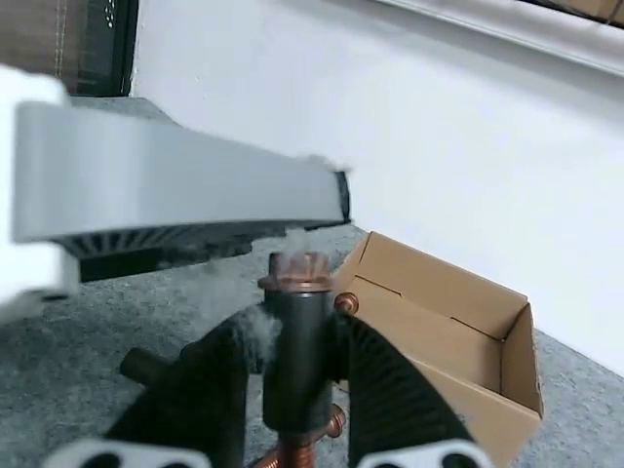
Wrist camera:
I want the one farther from the camera, pixel (x=319, y=397) or pixel (x=82, y=94). Answer in JSON. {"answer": "pixel (x=82, y=94)"}
Tell me the distance from the camera to the black sleeve at pixel (x=294, y=362). I need it in inches. Answer in JSON. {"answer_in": 4.5}
From this vantage point, how far off is pixel (x=130, y=203), in inches? Answer in JSON. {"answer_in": 2.8}
